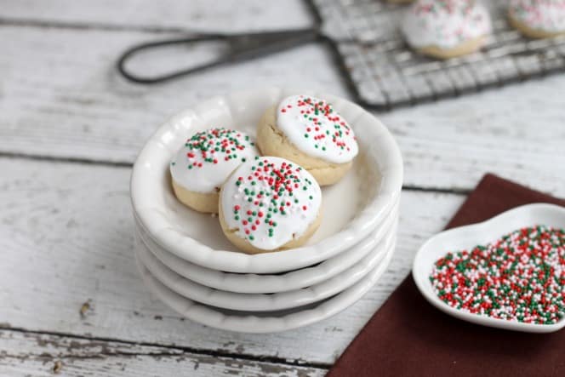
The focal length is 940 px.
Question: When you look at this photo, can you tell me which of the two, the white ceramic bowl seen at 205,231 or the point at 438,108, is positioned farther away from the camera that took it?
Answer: The point at 438,108.

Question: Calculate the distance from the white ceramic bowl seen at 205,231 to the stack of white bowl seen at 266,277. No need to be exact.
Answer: About 6 centimeters.

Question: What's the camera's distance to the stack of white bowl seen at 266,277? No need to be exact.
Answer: About 44 centimeters.

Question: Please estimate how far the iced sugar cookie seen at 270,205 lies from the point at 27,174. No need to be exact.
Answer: About 22 centimeters.

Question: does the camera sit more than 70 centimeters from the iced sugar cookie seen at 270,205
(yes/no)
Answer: No.

